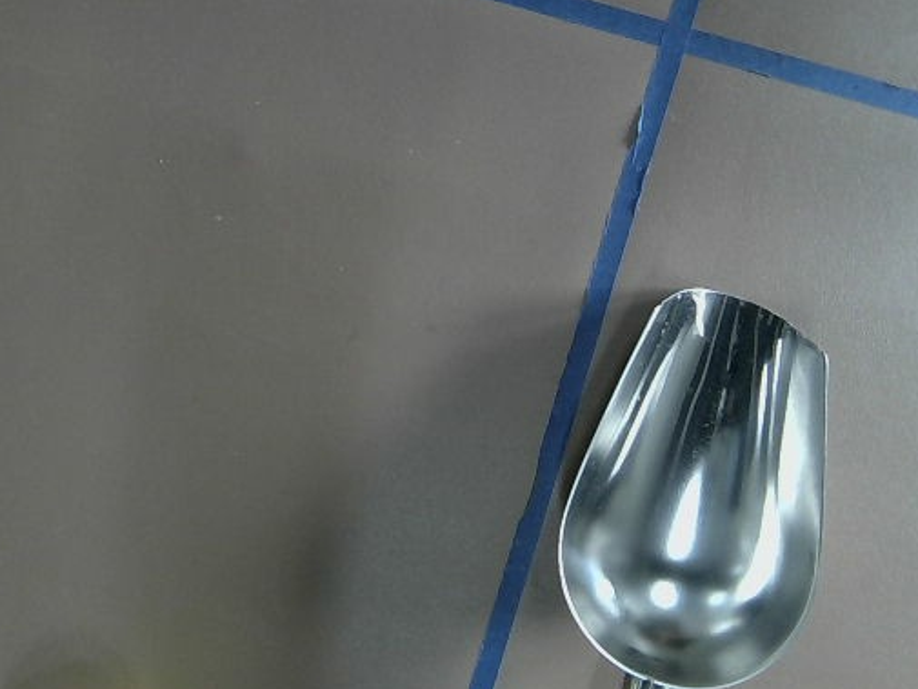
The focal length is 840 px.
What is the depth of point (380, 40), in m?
0.335
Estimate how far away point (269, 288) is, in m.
0.346
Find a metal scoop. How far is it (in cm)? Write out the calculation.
Pixel: (688, 546)
Edge pixels: (571, 496), (819, 546)
Apparent span = √((819 − 571)² + (546 − 496)²) = 253 px
Real span ≈ 9.8 cm
Distance = focal length × real span / apparent span = 840 × 9.8 / 253 = 32.5 cm
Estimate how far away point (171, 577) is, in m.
0.358
